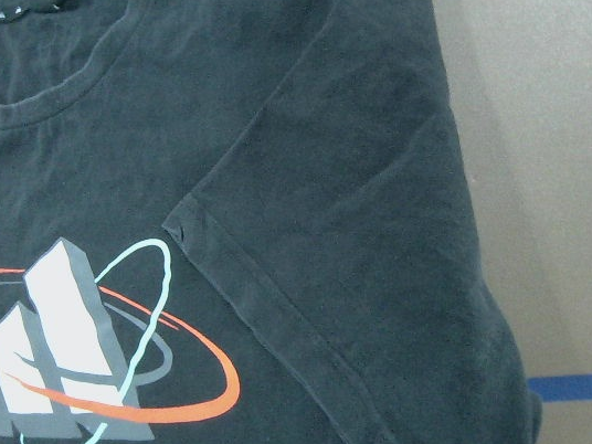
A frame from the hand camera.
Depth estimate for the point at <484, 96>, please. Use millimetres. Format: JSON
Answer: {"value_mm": 223}
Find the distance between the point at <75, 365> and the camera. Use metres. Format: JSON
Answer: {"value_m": 0.292}
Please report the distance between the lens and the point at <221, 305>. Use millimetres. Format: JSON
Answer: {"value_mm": 259}
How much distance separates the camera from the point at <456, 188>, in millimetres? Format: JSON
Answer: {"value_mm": 206}
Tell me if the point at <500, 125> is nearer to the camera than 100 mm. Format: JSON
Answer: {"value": false}
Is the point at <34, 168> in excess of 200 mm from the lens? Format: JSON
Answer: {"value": true}
